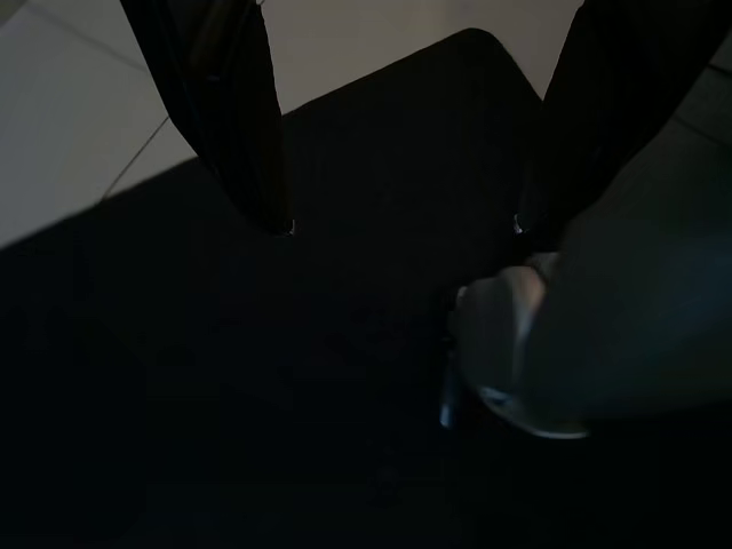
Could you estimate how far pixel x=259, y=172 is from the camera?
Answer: ~8.4 centimetres
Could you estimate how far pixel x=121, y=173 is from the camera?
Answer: ~59.6 centimetres
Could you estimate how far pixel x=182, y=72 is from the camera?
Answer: ~6.2 centimetres
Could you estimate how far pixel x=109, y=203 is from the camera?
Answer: ~57.9 centimetres
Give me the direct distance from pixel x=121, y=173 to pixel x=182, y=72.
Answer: ~62.2 centimetres
